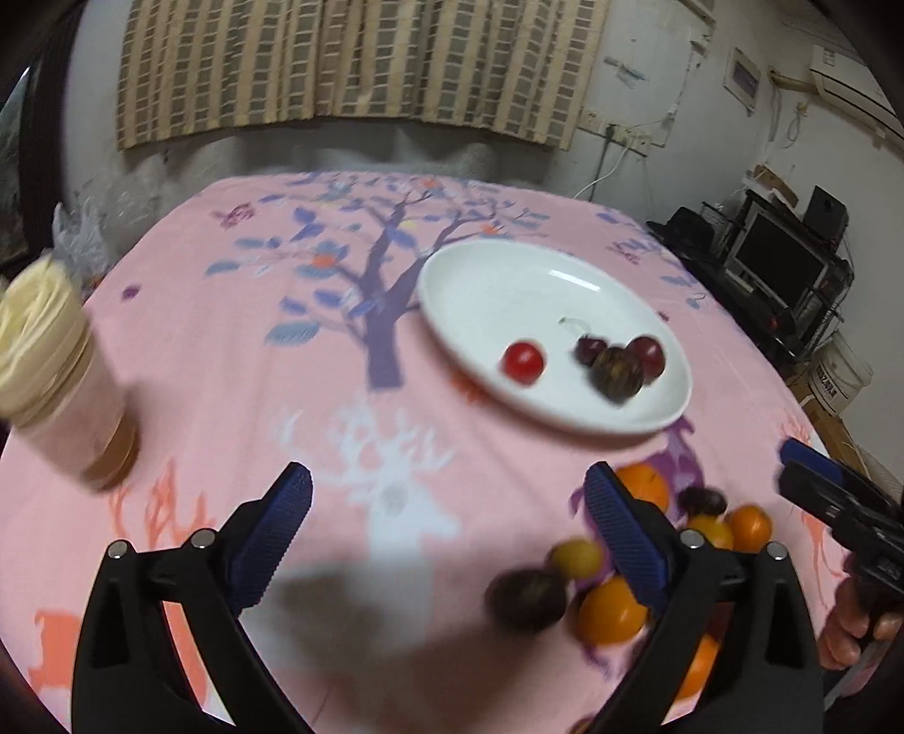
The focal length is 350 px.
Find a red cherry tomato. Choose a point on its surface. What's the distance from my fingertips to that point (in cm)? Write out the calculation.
Where the fingertips would meet: pixel (446, 462), depth ≈ 13.1 cm
Red cherry tomato: pixel (522, 360), depth ≈ 22.7 cm
Ahead = object depth - fingertip depth = 22.7 - 13.1 = 9.6 cm
Right of the fingertips ≈ 5.0 cm
Down from the fingertips ≈ -4.2 cm
Straight-line distance = √(ahead² + right² + down²) = √(9.6² + 5.0² + (-4.2)²) = 11.6 cm
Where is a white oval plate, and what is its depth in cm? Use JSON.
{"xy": [487, 294], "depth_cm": 32.3}
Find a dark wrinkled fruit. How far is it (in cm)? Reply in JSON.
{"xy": [525, 600], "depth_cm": 12.8}
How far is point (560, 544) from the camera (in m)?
0.172
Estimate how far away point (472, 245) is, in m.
0.340
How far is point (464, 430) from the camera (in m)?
0.213
